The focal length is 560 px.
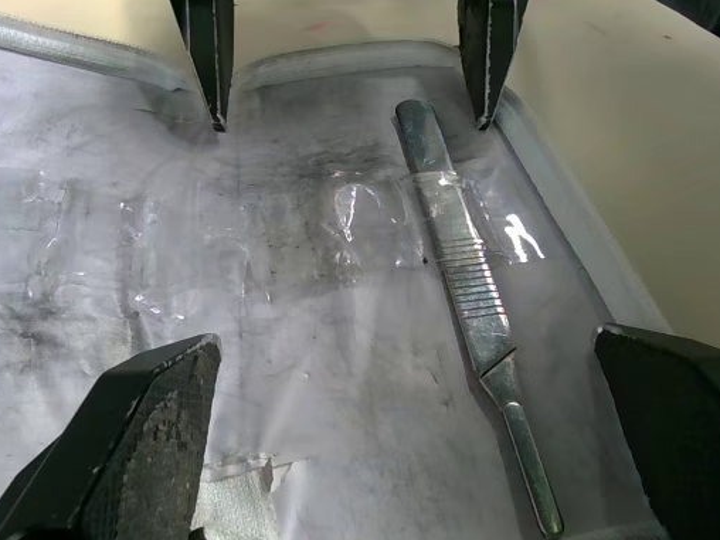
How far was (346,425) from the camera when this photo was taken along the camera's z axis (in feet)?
0.32

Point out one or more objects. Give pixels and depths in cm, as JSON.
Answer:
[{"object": "instrument", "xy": [469, 295], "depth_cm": 11.0}]

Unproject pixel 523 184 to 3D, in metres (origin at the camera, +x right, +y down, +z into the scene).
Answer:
(0.038, -0.020, 0.133)

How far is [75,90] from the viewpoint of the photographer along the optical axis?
0.525 ft

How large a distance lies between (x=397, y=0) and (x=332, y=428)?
0.537ft

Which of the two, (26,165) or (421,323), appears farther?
(26,165)

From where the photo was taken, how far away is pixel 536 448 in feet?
0.30

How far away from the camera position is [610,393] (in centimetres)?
9.8

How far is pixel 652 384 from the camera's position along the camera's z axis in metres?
0.08

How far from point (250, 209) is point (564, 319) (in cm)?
7.2

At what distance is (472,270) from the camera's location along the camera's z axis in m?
0.11

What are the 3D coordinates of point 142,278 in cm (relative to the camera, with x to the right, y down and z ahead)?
(-4.4, 0.2, 11.3)

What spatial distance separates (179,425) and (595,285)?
0.268 feet

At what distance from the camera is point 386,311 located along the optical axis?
10.9 centimetres

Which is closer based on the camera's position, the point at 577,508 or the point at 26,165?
the point at 577,508

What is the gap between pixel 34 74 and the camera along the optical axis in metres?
0.16

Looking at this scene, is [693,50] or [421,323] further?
[693,50]

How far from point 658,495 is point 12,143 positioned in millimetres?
158
